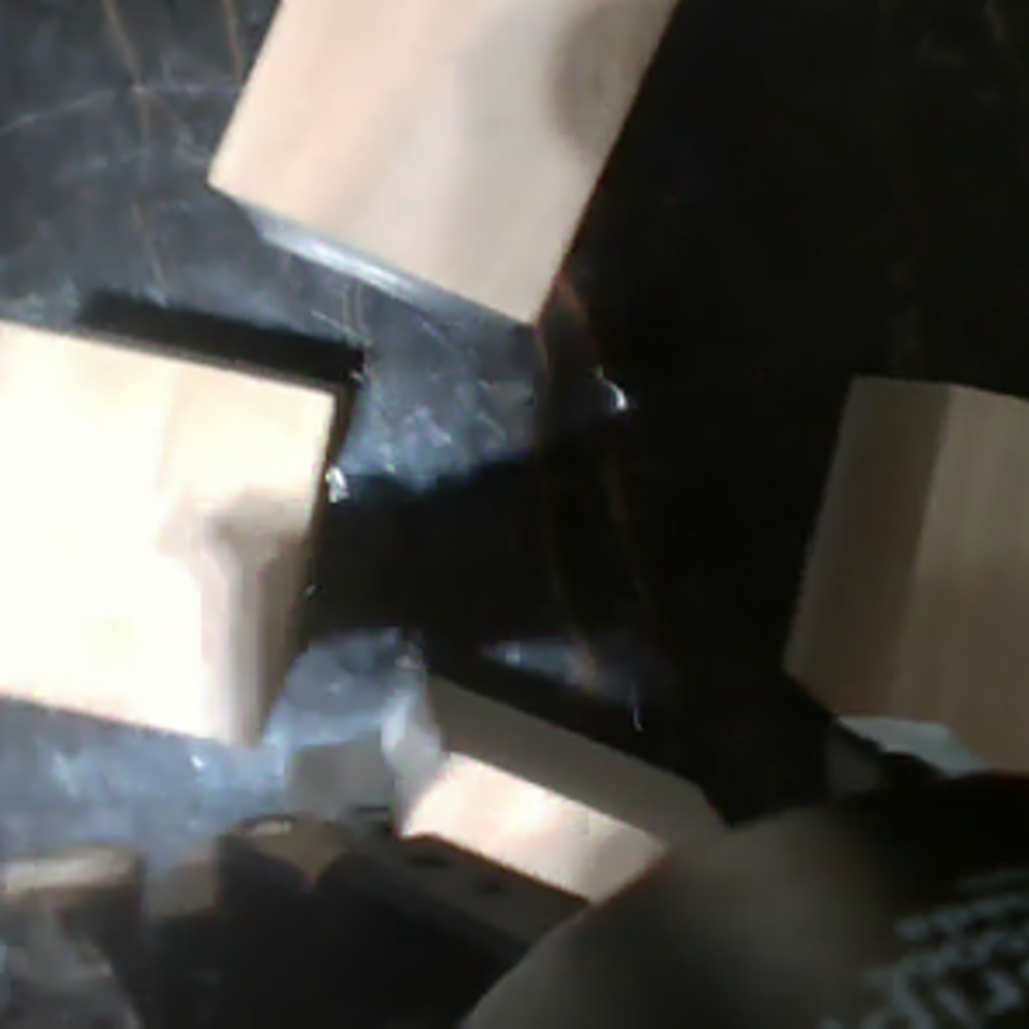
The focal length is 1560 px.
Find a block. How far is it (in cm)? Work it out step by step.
Pixel: (462, 39)
Endpoints: (276, 20), (600, 162)
Apparent span = √((600 − 276)² + (162 − 20)²) = 354 px
Actual span ≈ 5.7 cm
Distance = focal length × actual span ÷ apparent span = 1560 × 5.7 ÷ 354 = 25.1 cm
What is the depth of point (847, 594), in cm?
28.5
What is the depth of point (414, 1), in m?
0.254
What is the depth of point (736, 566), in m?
0.314
